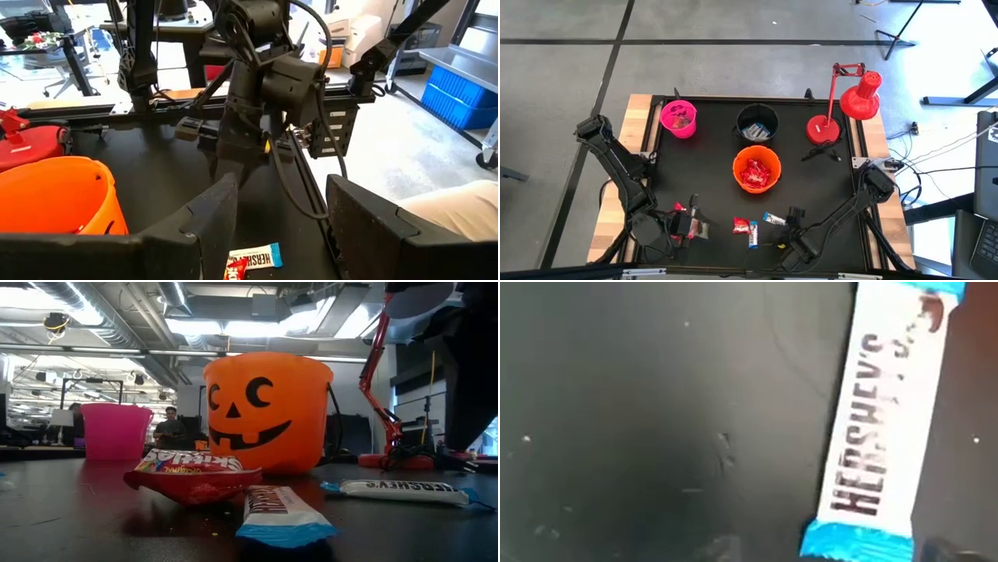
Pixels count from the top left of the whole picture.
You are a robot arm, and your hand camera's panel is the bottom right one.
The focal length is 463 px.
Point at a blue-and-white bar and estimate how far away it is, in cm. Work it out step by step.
Pixel: (885, 425)
Edges: (839, 390), (933, 410)
Apparent size = sqrt((933 - 839)^2 + (410 - 390)^2) = 96 px
Real size: about 3.0 cm
Depth = focal length * real size / apparent size = 463 * 3.0 / 96 = 14.5 cm
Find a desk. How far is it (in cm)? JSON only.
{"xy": [524, 395], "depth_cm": 11.6}
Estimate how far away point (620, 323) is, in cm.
12.0
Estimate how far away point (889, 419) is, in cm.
13.6
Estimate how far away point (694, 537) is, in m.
0.129
